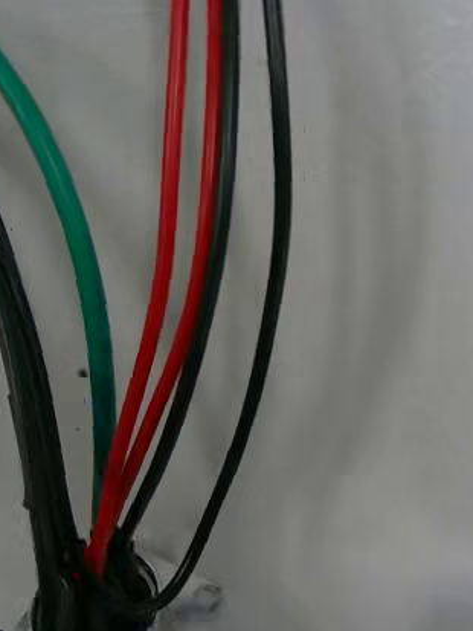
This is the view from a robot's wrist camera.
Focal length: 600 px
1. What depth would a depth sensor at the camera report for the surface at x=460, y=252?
around 10.4 cm
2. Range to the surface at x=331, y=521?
around 11.4 cm
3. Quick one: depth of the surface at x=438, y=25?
around 10.0 cm
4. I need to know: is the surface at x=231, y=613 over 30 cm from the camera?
no
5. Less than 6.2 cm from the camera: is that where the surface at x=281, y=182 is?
no
